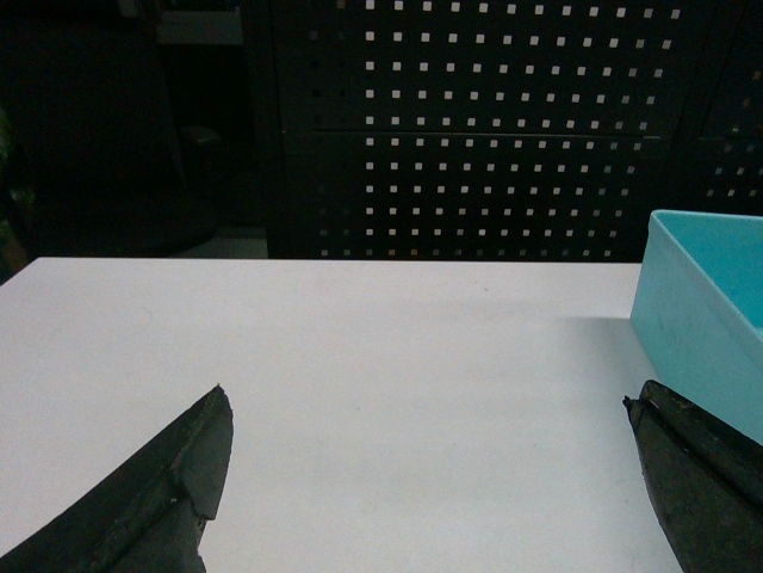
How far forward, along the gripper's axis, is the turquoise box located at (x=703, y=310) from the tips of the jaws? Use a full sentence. The along-axis distance from the fingertips to the turquoise box located at (x=703, y=310) works out to 19.4 cm.
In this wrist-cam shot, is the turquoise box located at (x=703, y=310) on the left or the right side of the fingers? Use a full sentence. Relative to the gripper, the turquoise box located at (x=703, y=310) is on the right.
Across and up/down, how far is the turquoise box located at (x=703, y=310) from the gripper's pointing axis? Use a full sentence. To center the turquoise box located at (x=703, y=310) on the tool axis, the gripper moves 19.8 cm to the right and 9.9 cm down.
